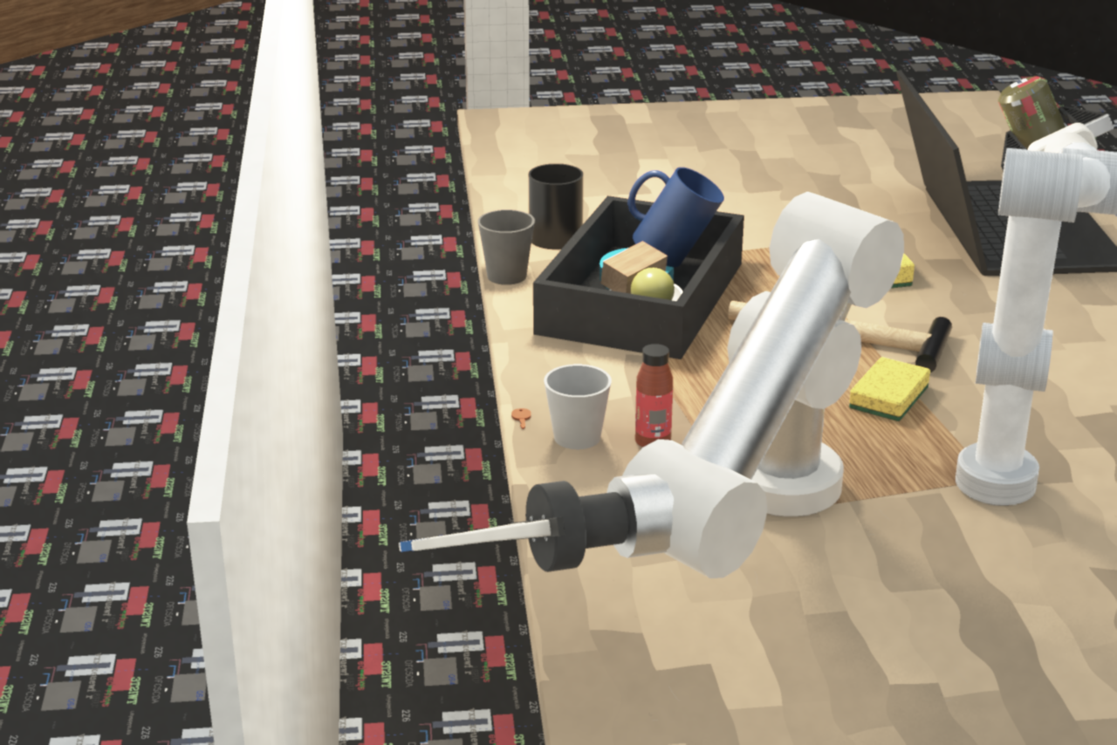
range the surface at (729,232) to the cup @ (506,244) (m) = 0.3
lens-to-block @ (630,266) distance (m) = 2.3
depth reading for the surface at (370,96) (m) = 4.9
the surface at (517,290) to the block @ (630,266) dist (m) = 0.2
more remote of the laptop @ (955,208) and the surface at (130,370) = surface at (130,370)
